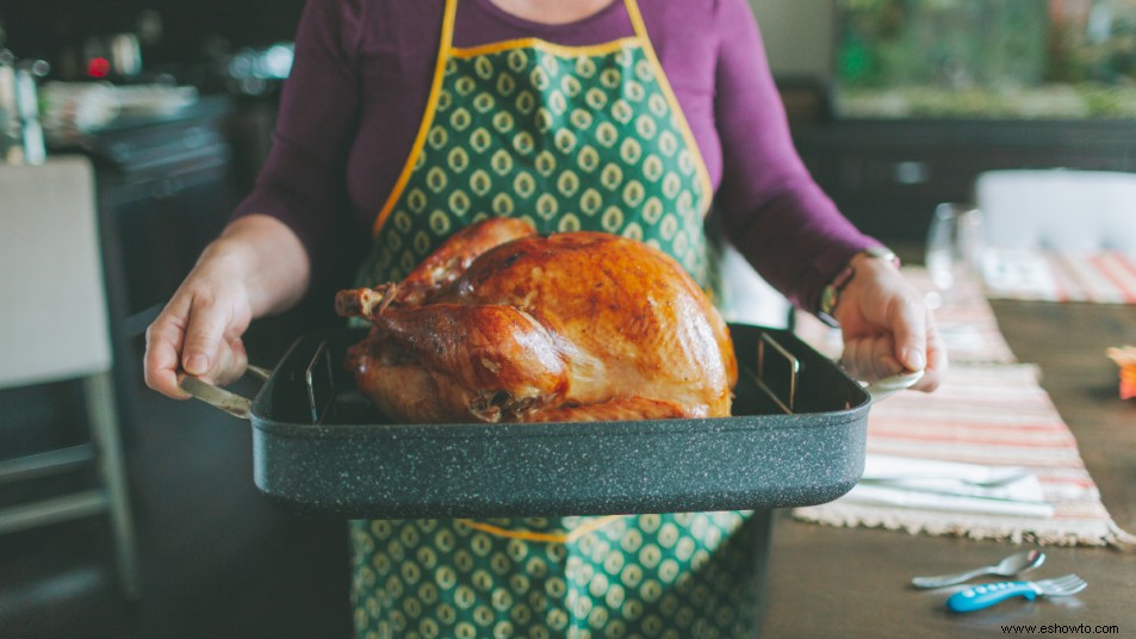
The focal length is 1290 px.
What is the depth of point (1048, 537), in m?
1.08
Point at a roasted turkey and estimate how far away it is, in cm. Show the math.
Location: (540, 333)
Edges: (336, 308), (730, 340)
Span in pixels = sqrt((730 - 336)^2 + (340 - 308)^2) = 395 px
Physical span ≈ 28.8 cm
Depth = focal length * physical span / span in pixels = 1290 * 28.8 / 395 = 94.1 cm
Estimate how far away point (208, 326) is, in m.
0.95
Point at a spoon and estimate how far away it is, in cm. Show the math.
Location: (995, 569)
Edges: (912, 584), (1044, 557)
Span in pixels = sqrt((1044 - 912)^2 + (584 - 557)^2) = 135 px
Physical span ≈ 10.8 cm
Depth = focal length * physical span / span in pixels = 1290 * 10.8 / 135 = 103.2 cm
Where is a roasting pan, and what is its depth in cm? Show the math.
Location: (558, 461)
Edges: (188, 390), (862, 438)
Span in pixels = sqrt((862 - 188)^2 + (438 - 390)^2) = 676 px
Physical span ≈ 42.5 cm
Depth = focal length * physical span / span in pixels = 1290 * 42.5 / 676 = 81.1 cm
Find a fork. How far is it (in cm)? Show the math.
Location: (1013, 590)
Edges: (947, 602), (1087, 583)
Span in pixels = sqrt((1087 - 947)^2 + (602 - 583)^2) = 141 px
Physical span ≈ 10.8 cm
Depth = focal length * physical span / span in pixels = 1290 * 10.8 / 141 = 98.8 cm
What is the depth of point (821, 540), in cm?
109.5
